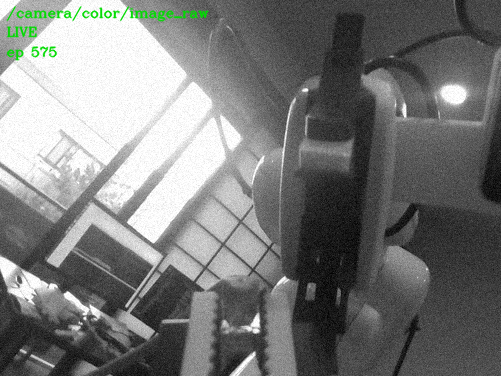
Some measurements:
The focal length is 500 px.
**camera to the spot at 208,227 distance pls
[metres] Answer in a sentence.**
The depth of the spot at 208,227 is 2.76 m.

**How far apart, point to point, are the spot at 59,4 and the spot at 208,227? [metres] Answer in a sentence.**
A straight line from the spot at 59,4 to the spot at 208,227 would be 1.32 m long.

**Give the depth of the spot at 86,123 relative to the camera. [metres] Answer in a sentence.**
The camera is separated from the spot at 86,123 by 2.44 m.

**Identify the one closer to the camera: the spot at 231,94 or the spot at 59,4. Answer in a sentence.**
The nearer to the camera, of the spot at 231,94 and the spot at 59,4, is the spot at 59,4.

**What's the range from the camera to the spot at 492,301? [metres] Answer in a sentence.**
The spot at 492,301 lies at roughly 2.99 m from the camera.

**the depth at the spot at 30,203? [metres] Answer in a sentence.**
The distance between the camera and the spot at 30,203 comes out to 2.40 m.

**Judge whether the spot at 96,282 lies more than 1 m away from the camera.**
yes

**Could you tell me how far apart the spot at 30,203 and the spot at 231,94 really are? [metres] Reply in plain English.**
Straight-line distance, the spot at 30,203 to the spot at 231,94: 1.15 m.

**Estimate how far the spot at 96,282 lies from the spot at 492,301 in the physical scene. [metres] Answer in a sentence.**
A straight line from the spot at 492,301 to the spot at 96,282 would be 2.29 m long.

